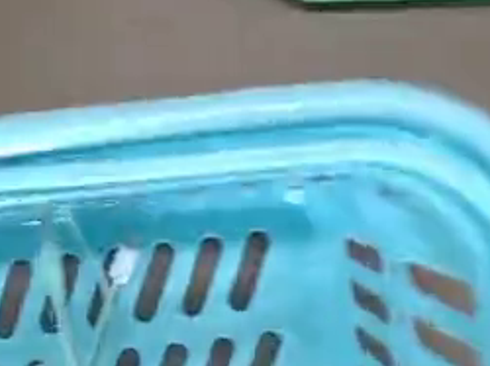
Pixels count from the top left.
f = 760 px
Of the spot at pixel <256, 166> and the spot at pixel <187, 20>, the spot at pixel <256, 166> is higher.
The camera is 34.4 cm above the table.
